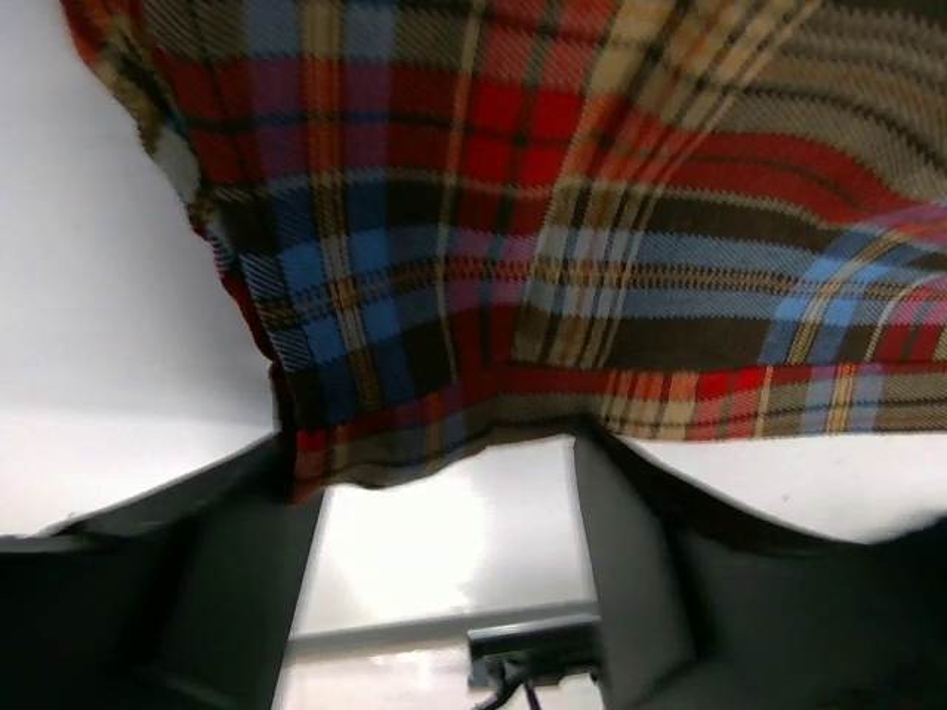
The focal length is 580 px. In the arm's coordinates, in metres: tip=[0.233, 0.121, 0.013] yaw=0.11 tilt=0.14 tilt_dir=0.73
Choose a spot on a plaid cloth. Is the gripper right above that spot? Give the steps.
Plaid cloth: pixel (491, 221)
Where the gripper would land: (448, 413)
Gap right in the image ~ 0.009 m
Gap up in the image ~ 0.061 m
Image right, in the arm's axes = (cos(yaw), sin(yaw)) = (cos(0.11), sin(0.11)) = (0.994, 0.110)
Image up, in the arm's axes = (-sin(yaw), cos(yaw)) = (-0.110, 0.994)
Move = gap right * image right + gap up * image up = 0.009 * (0.994, 0.110) + 0.061 * (-0.110, 0.994) = (0.002, 0.062) m
Target = tip + move = (0.233, 0.121) + (0.002, 0.062) = (0.235, 0.183) m
Distance to move = sqrt(0.002**2 + 0.062**2) = 0.062 m
Lined up (within 0.02 m)? 0.062 >= 0.02, so no
